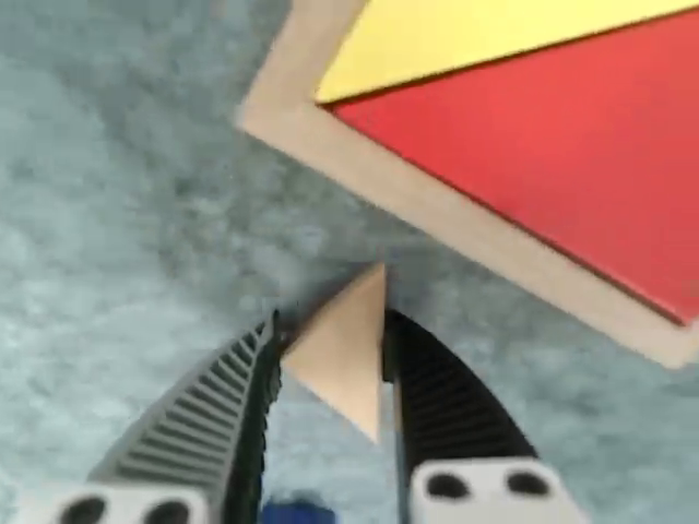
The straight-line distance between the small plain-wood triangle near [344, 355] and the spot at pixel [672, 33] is 8.4cm.
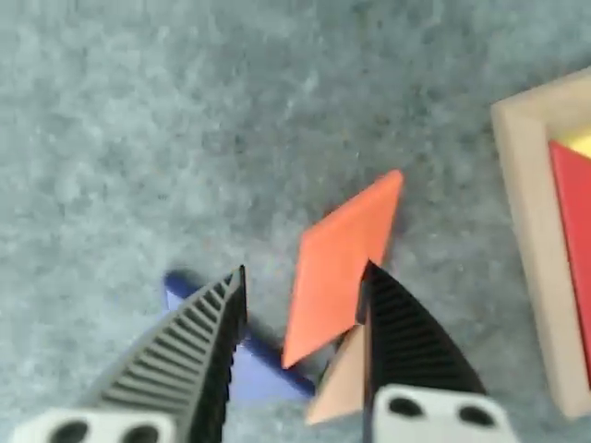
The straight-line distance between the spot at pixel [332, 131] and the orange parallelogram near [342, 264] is 4.0cm.
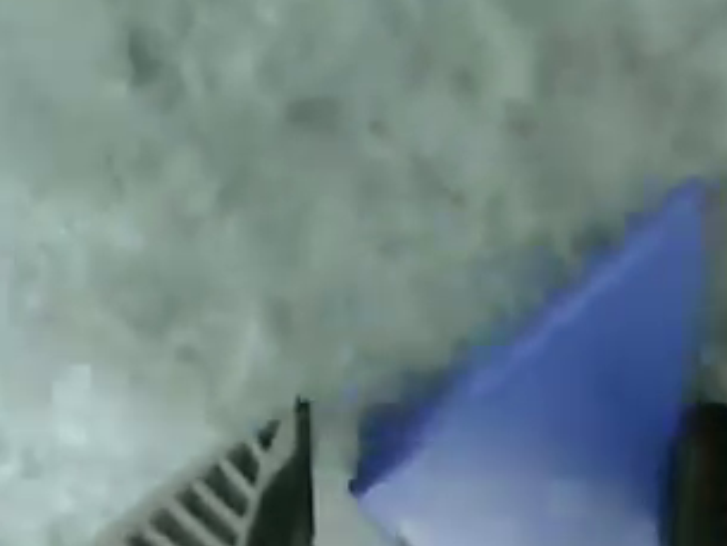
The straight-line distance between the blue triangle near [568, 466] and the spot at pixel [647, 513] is 1.0cm.
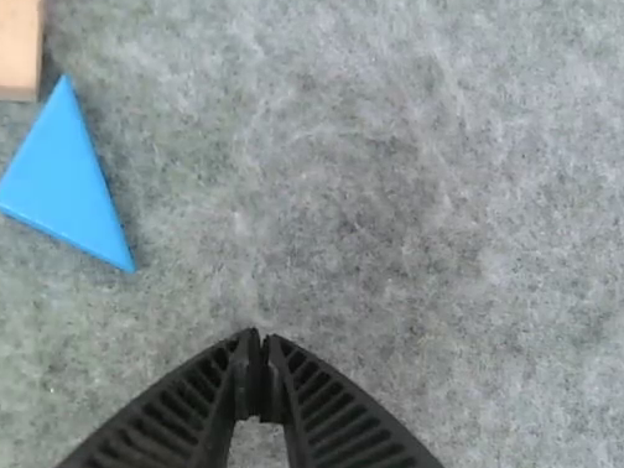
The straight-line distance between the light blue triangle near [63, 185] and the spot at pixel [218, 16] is 6.7cm.
